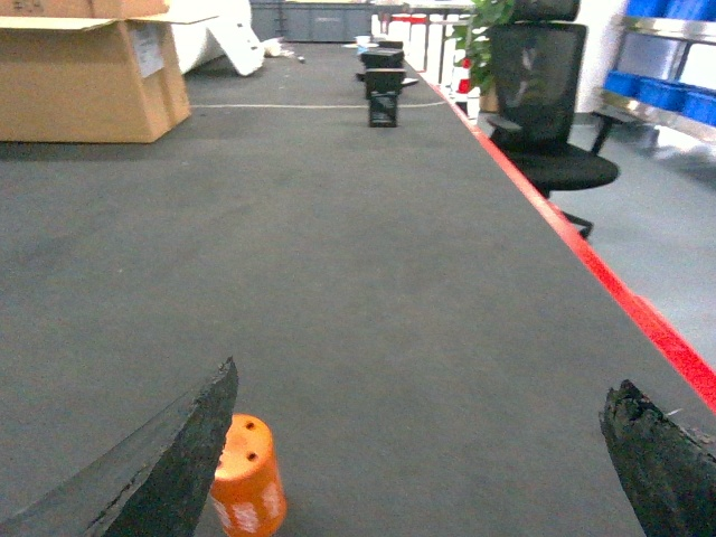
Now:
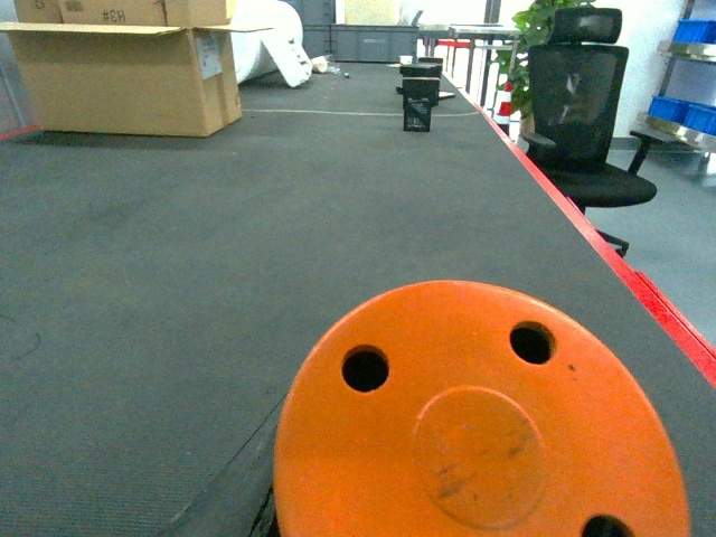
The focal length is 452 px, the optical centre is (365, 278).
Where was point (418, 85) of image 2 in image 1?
[383, 78]
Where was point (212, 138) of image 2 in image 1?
[157, 143]
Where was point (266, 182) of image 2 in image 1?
[224, 201]
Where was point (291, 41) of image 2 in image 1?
[239, 25]
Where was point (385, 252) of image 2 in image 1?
[366, 288]
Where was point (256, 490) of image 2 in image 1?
out of view
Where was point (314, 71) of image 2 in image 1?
[267, 55]
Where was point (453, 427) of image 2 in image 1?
out of view
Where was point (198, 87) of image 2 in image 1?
[138, 87]
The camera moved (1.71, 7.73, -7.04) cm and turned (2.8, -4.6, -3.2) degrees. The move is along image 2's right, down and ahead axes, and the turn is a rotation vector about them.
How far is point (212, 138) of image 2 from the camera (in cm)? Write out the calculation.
In image 1: (157, 143)
Lens distortion: small
With the camera's turn undone = (157, 143) rotated by (-2.8, 4.6, 3.2) degrees = (209, 161)
Shift in y = 161 - 138 = 23 px
Pixels from centre = 161 - 278 = -117 px
Depth = (focal length * move down - pixels from centre * move ahead) / shift = (452 * 7.73 - (-117) * (-7.04)) / 23 = (3493.96 - 823.68) / 23 = 2670.28 / 23 = 116.1 cm
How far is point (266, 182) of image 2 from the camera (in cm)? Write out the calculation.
In image 1: (224, 201)
Lens distortion: small
With the camera's turn undone = (224, 201) rotated by (-2.8, 4.6, 3.2) degrees = (268, 218)
Shift in y = 218 - 182 = 36 px
Pixels from centre = 218 - 278 = -60 px
Depth = (focal length * move down - pixels from centre * move ahead) / shift = (452 * 7.73 - (-60) * (-7.04)) / 36 = (3493.96 - 422.4) / 36 = 3071.56 / 36 = 85.3 cm
